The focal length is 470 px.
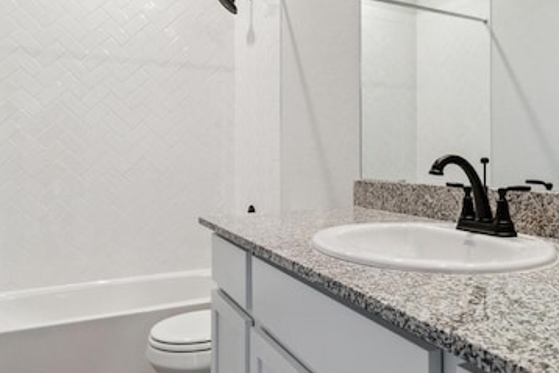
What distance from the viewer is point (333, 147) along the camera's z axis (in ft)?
6.40

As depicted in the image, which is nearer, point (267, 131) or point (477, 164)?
point (477, 164)

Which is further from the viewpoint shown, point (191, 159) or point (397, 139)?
point (191, 159)

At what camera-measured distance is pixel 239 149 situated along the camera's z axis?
122 inches

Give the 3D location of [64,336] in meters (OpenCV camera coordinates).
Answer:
(-0.93, 0.66, 2.24)

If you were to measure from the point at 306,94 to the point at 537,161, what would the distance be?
4.03 ft

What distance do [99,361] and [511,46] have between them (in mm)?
2145

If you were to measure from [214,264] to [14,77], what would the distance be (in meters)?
1.90

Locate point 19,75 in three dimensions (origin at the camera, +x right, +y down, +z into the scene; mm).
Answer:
(-1368, -596, 2731)

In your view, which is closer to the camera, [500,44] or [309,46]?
[500,44]

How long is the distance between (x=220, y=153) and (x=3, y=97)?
3.88 feet

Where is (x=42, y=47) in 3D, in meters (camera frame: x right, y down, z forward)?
(-1.27, -0.76, 2.76)

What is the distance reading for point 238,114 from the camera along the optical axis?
3.10m

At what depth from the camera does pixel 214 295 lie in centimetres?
150

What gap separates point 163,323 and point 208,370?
0.34 m

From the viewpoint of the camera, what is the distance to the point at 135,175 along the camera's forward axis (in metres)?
2.96

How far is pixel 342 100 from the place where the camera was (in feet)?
6.14

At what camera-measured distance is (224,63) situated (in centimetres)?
314

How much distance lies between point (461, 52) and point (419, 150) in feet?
1.11

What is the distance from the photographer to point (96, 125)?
2873mm

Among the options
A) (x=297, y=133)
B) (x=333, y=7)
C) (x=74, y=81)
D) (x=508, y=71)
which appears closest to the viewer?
(x=508, y=71)

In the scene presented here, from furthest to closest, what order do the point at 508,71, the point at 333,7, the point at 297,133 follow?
the point at 297,133 > the point at 333,7 > the point at 508,71

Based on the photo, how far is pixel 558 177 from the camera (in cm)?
103
